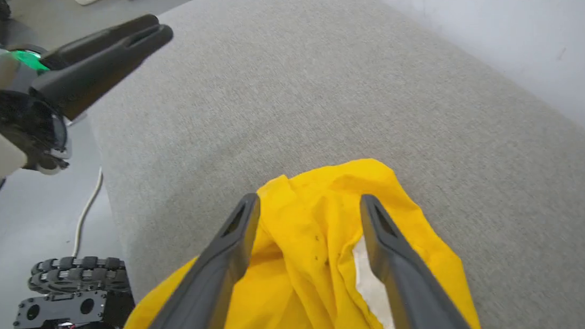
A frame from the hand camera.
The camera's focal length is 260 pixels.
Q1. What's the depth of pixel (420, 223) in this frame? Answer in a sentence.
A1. The distance between the lens and pixel (420, 223) is 7.9 in.

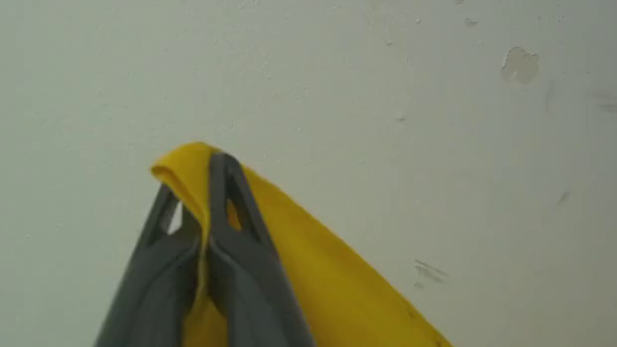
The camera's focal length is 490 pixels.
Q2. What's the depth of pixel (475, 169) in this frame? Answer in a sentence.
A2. The distance between the lens and pixel (475, 169) is 8.9 in.

